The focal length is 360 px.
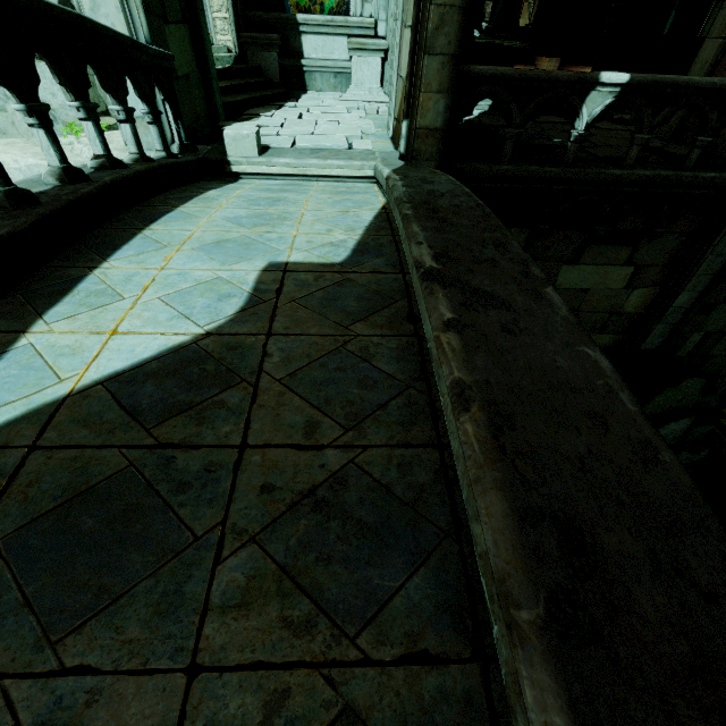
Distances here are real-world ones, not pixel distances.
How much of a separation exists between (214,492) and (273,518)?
11.0 inches

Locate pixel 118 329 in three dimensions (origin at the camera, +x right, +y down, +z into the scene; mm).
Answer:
(-1464, -200, 2174)

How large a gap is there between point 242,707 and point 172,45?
25.1 ft

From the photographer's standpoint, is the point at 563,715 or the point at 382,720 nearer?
the point at 563,715

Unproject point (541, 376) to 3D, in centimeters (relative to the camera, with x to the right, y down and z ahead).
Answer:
(78, 6, 159)

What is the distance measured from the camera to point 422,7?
4.59 metres

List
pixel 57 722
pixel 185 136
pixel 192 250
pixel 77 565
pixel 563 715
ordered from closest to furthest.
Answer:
pixel 563 715 < pixel 57 722 < pixel 77 565 < pixel 192 250 < pixel 185 136

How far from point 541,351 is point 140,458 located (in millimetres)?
1878

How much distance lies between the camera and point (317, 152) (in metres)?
5.98

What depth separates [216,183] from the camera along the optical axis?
214 inches

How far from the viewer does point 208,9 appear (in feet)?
27.5

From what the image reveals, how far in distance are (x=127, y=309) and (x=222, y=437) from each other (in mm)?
1278

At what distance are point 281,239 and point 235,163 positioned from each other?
133 inches

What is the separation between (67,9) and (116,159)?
3.65 ft

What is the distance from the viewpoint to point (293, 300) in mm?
2479

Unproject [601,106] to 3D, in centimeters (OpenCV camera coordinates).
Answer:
(356, -383, 542)

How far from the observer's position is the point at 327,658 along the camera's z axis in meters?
1.15

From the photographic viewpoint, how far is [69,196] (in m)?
2.90

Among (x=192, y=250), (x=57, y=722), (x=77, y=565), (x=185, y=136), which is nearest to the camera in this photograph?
(x=57, y=722)

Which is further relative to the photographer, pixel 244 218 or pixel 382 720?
pixel 244 218

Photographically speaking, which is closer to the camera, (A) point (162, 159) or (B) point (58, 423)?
(B) point (58, 423)

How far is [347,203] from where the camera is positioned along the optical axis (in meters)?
4.31

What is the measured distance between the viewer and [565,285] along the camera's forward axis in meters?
7.54
